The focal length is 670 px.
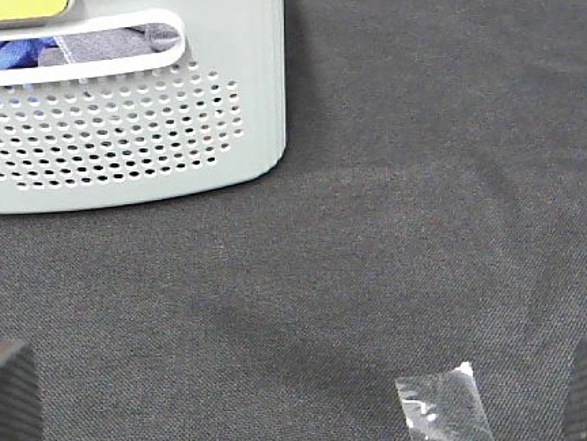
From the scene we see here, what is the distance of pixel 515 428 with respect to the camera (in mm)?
360

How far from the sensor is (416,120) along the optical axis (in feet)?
1.691

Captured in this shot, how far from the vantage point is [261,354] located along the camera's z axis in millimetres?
395

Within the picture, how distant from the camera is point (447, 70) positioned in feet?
1.813

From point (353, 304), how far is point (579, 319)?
0.134 metres

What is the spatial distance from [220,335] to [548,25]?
40.2 centimetres

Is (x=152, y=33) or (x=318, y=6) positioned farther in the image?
(x=318, y=6)

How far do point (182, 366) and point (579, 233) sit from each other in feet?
0.880

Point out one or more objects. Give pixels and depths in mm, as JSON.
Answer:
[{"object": "blue cloth", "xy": [7, 53], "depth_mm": 417}, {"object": "basket", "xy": [118, 116], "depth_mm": 399}]

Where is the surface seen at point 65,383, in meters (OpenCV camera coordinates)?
(-0.130, 0.093, 0.389)

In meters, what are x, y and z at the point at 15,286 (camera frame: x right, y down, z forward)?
(-0.176, 0.042, 0.432)

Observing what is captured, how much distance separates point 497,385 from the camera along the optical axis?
37.6cm

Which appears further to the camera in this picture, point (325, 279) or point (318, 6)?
point (318, 6)

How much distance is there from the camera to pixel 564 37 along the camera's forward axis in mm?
573

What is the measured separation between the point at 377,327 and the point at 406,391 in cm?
4.3

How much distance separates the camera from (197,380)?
0.386 m

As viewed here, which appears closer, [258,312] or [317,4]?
[258,312]

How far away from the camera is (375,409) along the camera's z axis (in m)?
0.371
